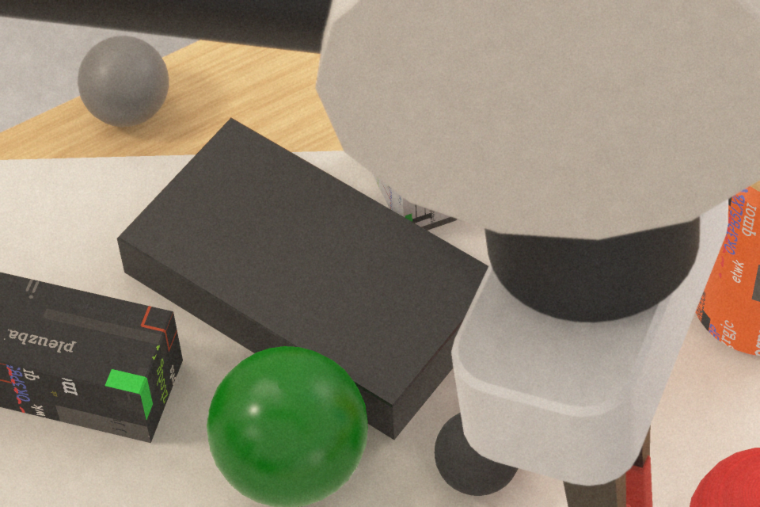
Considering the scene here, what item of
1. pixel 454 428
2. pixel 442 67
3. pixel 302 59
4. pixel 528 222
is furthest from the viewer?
pixel 302 59

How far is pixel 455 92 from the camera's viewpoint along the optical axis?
19.01 inches

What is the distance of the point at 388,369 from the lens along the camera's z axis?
0.940m

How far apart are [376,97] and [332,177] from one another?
0.510 meters

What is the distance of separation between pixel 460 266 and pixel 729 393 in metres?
0.129

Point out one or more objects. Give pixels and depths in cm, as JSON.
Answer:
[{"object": "box", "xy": [305, 268], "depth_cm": 96.9}]

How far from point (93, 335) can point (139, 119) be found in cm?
13.8

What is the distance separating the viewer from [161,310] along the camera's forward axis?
3.100 feet

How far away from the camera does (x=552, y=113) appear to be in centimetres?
48.5

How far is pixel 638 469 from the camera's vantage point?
0.707 meters

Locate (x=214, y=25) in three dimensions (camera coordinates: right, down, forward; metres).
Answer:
(-0.037, -0.051, 0.497)

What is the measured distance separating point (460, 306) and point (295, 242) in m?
0.080

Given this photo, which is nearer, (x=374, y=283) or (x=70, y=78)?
(x=374, y=283)

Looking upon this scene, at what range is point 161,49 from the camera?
6.129ft

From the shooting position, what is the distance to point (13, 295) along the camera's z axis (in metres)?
0.951

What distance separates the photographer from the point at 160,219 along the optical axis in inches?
38.83

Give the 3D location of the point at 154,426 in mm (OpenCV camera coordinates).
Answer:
(-97, 74, 956)

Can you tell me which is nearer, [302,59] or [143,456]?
[143,456]
